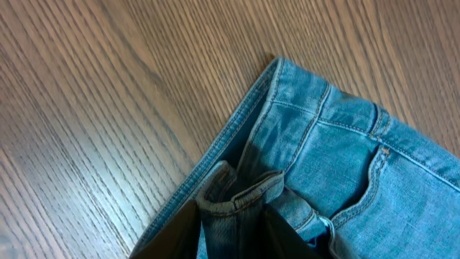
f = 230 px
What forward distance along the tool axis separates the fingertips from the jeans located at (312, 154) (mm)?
77 mm

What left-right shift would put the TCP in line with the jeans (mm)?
61 mm to the right

